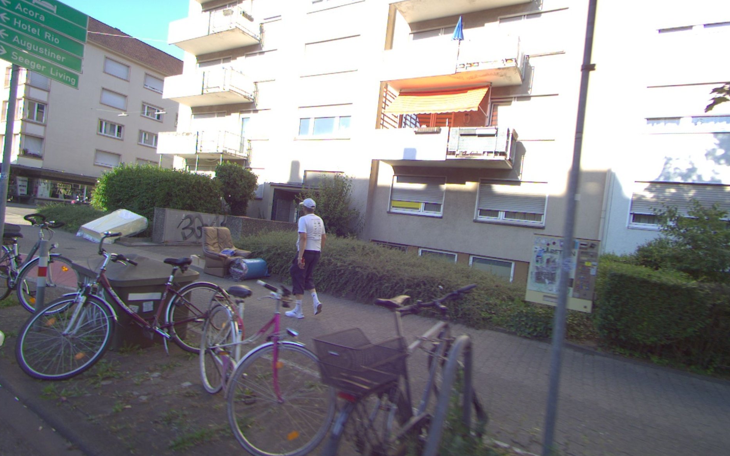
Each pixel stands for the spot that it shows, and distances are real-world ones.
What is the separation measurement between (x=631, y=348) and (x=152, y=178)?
16.3 m

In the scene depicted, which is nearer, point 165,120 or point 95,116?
point 95,116

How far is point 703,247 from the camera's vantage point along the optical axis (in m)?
7.15

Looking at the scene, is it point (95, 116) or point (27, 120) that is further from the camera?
point (95, 116)

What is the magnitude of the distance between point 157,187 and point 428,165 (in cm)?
1060

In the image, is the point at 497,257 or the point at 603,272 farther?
the point at 497,257

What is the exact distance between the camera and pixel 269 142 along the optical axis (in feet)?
60.0

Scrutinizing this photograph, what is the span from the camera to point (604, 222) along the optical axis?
11.5 metres

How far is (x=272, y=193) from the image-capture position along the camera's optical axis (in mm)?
16511

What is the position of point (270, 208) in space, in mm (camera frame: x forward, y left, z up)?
(16514, 4045, 789)

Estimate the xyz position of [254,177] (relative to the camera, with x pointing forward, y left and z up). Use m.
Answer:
(16.82, 4.83, 2.14)

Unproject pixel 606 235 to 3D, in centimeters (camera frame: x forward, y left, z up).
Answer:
(1164, -730, -23)

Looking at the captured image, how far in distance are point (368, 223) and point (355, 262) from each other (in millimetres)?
7954

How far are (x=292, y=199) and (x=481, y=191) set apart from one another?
27.2 feet

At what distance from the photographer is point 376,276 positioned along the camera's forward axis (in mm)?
7283

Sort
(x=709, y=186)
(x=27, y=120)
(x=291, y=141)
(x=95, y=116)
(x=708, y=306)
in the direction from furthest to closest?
(x=95, y=116) > (x=27, y=120) > (x=291, y=141) > (x=709, y=186) > (x=708, y=306)

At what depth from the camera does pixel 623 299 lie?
516 centimetres

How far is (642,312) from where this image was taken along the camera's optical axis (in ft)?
16.5

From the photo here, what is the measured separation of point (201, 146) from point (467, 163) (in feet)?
48.1

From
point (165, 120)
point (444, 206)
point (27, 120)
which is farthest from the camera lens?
point (165, 120)

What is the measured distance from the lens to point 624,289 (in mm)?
5148

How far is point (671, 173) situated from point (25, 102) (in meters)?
42.1

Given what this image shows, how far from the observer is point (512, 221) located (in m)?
13.1
